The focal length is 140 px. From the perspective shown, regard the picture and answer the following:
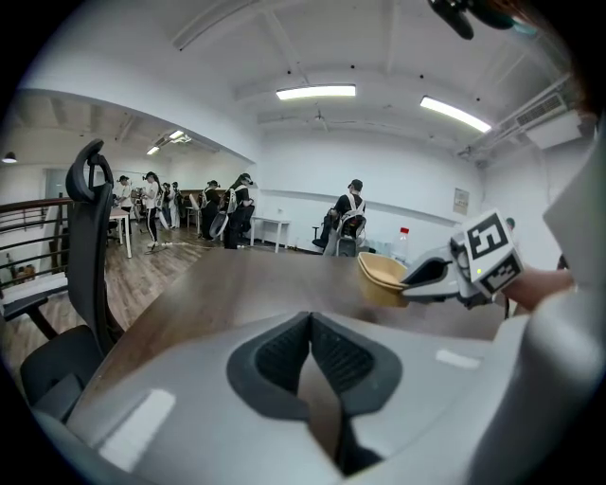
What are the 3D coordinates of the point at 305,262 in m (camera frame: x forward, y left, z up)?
(0.644, 0.002, -0.096)

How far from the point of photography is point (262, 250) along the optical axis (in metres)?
3.31

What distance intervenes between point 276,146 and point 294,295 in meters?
4.15

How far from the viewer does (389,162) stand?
273.1 centimetres

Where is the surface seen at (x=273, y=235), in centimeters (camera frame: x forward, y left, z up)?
(379.9, 88.2, 17.1)

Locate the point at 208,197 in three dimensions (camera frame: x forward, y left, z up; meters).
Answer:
(3.089, 2.421, 1.105)

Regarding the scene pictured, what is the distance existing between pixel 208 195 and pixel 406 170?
4.75 m

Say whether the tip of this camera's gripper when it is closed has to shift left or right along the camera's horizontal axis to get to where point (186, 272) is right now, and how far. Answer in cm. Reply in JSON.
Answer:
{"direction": "left", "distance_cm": 39.3}

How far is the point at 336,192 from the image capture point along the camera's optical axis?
3175 millimetres

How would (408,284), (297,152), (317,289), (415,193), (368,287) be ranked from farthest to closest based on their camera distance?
1. (297,152)
2. (415,193)
3. (317,289)
4. (368,287)
5. (408,284)

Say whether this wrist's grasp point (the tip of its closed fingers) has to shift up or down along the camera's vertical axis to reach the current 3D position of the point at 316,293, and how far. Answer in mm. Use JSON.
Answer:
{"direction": "down", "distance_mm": 99}

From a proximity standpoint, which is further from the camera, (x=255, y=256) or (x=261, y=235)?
(x=261, y=235)

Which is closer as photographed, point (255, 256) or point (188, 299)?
point (188, 299)

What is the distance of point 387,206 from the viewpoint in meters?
2.93

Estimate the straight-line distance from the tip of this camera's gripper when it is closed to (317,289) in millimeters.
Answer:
334

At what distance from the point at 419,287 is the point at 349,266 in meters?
0.48

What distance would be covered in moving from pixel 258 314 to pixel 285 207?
3.53 metres

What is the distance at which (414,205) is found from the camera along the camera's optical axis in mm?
2727

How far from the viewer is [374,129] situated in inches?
100.80

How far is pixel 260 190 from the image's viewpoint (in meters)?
3.76

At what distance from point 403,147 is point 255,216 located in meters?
4.05

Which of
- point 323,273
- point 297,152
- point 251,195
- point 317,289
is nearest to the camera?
point 317,289

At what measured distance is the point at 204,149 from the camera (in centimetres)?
388.1

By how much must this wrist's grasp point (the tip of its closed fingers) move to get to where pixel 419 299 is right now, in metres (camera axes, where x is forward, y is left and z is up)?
(0.085, -0.185, -0.045)

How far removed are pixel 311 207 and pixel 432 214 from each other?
2.90 m

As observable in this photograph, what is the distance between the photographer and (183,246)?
2.65 metres

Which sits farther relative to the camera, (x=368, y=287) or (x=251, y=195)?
(x=251, y=195)
